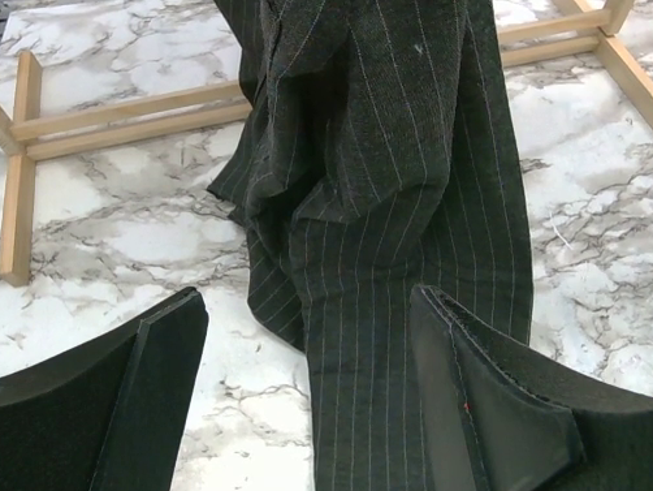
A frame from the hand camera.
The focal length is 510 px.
Is point (439, 153) nearer the camera than point (115, 42), or is it the reverse?
point (439, 153)
what is distance between point (109, 396) and point (115, 42)
A rough figure will do.
59 cm
What's the distance from my viewpoint to point (639, 354)? A rough figure will do.
37 cm
Point (107, 485) and point (232, 46): which is further from the camera?
point (232, 46)
